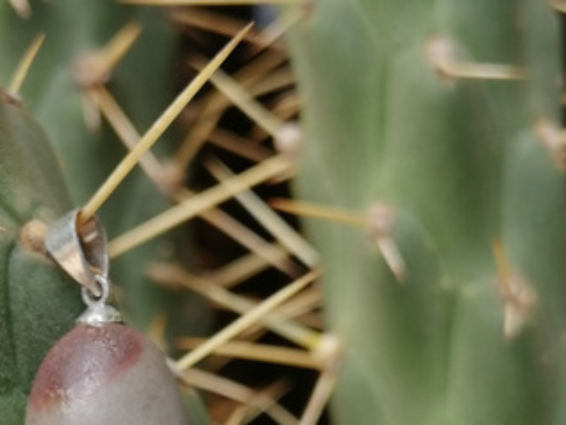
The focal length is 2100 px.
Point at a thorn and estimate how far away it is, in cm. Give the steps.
Position in the image: (158, 129)
Edges: (83, 222), (249, 25)
Size in the image = √((249 - 83)² + (222 - 25)²) = 258 px
Actual size ≈ 2.2 cm
Distance = focal length · actual size / size in the image = 2100 · 2.2 / 258 = 17.9 cm
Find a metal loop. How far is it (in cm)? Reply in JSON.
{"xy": [79, 249], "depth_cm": 17.6}
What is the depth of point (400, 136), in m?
0.23
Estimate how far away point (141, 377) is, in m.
0.17
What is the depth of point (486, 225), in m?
0.23
